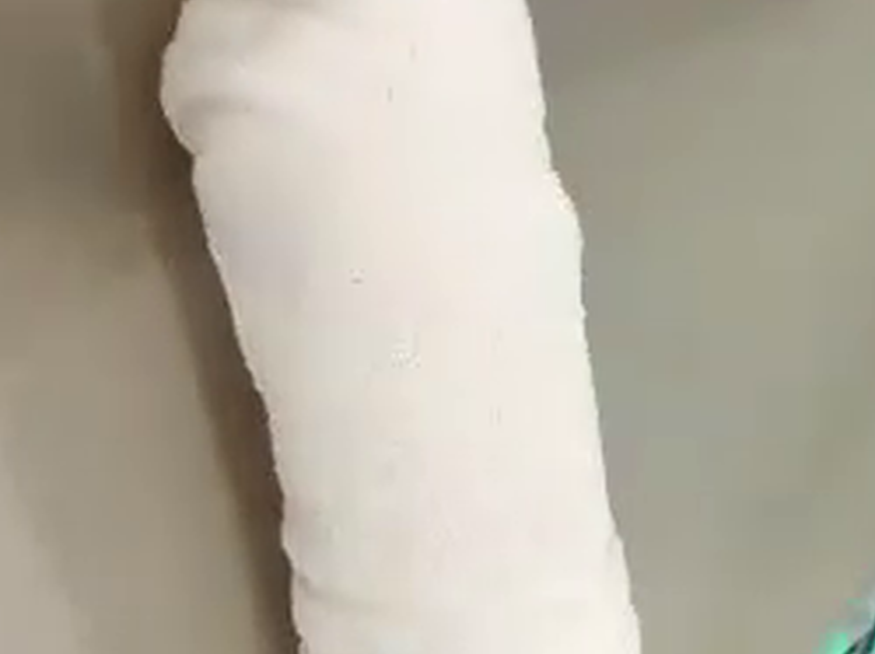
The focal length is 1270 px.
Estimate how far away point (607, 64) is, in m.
0.350
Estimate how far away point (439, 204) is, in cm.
23.1
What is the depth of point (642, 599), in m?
0.383
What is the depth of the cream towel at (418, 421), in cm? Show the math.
Actual size ≈ 6.6 cm
Edge pixels: (275, 456), (592, 379)
Size in the image = √((592 − 275)² + (456 − 379)²) = 326 px
Distance from the camera = focal length × actual size / size in the image = 1270 × 6.6 / 326 = 25.7 cm
